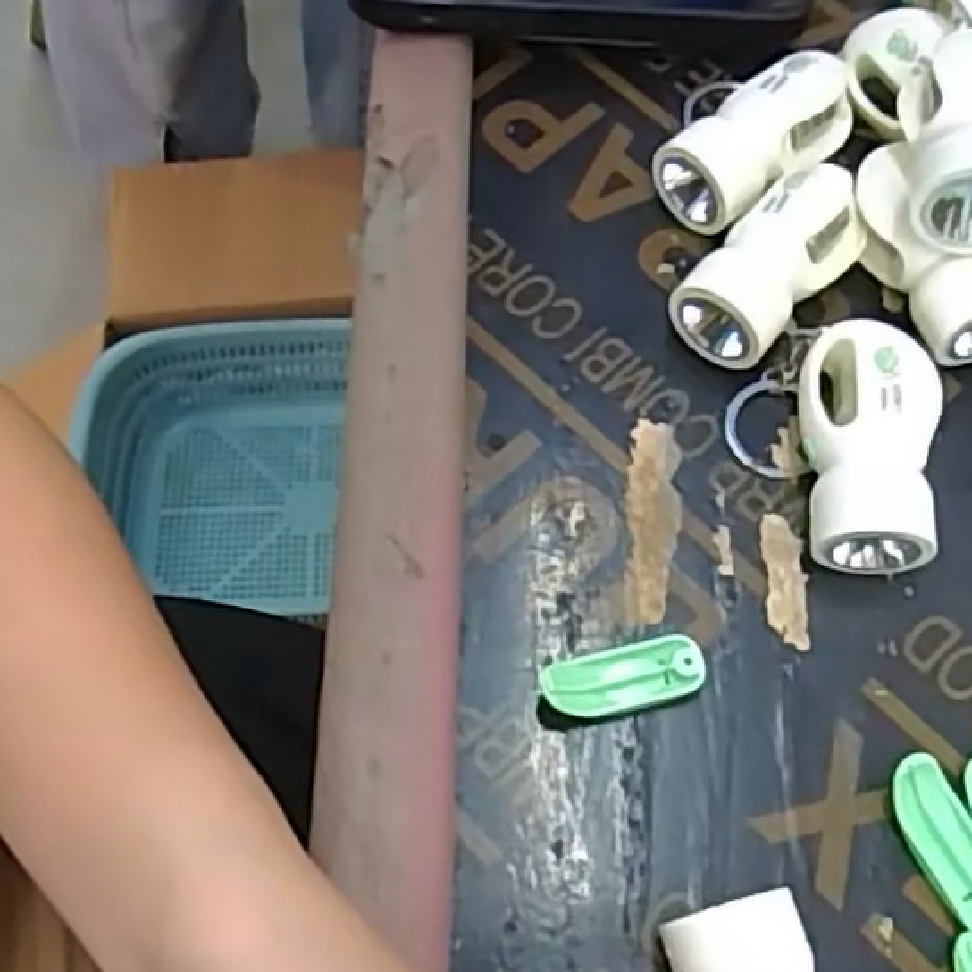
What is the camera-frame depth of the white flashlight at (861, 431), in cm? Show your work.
Opposite edges: (869, 320), (869, 576)
Real span parallel to the image plane ≈ 6.7 cm
Apparent span = 576 - 320 = 256 px
Focal length ≈ 1140 px
Depth = focal length · real span / apparent span = 1140 · 6.7 / 256 = 29.8 cm
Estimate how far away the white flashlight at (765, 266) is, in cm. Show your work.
Opposite edges: (853, 177), (688, 348)
Real span parallel to the image plane ≈ 6.6 cm
Apparent span = √((853 - 688)² + (348 - 177)²) = 238 px
Depth = focal length · real span / apparent span = 1140 · 6.6 / 238 = 31.6 cm
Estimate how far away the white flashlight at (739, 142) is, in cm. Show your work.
Opposite edges: (660, 200), (848, 70)
Real span parallel to the image plane ≈ 6.8 cm
Apparent span = √((848 - 660)² + (200 - 70)²) = 229 px
Depth = focal length · real span / apparent span = 1140 · 6.8 / 229 = 33.9 cm
